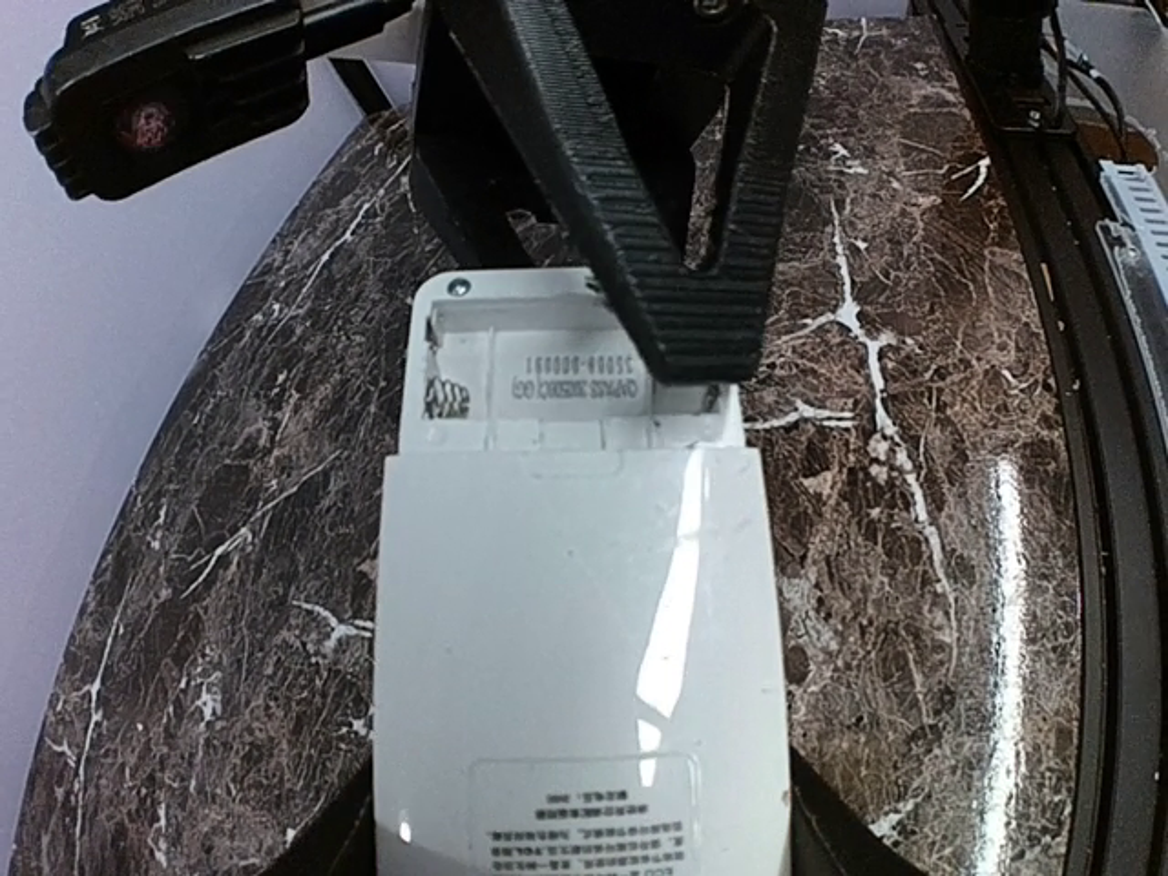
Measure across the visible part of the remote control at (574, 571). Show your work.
Actual span: about 5.4 cm
Edges: (378, 571), (774, 571)
Apparent span = 774 - 378 = 396 px
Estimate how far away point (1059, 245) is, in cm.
28.1
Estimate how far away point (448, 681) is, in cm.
7.5
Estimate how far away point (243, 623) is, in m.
0.354
